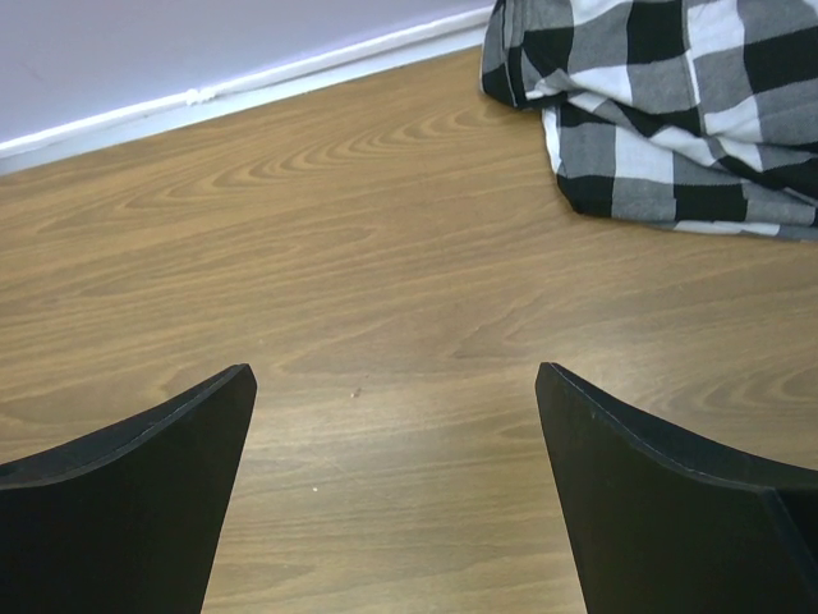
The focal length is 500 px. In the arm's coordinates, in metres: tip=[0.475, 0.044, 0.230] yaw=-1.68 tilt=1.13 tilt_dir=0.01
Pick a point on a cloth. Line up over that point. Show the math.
Cloth: pixel (678, 102)
Spot straight below the gripper: (475, 408)
Error right in the picture ≈ 0.145 m
Error up in the picture ≈ 0.191 m
Picture right, in the arm's axes = (cos(yaw), sin(yaw)) = (cos(-1.68), sin(-1.68)) = (-0.109, -0.994)
Picture up, in the arm's axes = (-sin(yaw), cos(yaw)) = (0.994, -0.109)
Move = error right × picture right + error up × picture up = 0.145 × (-0.109, -0.994) + 0.191 × (0.994, -0.109) = (0.174, -0.165) m
New position = tip + move = (0.475, 0.044) + (0.174, -0.165) = (0.649, -0.121) m
Length of the move = √(0.174² + (-0.165)²) = 0.240 m
Lined up before the move (within 0.02 m)? 0.240 ≥ 0.02, so no
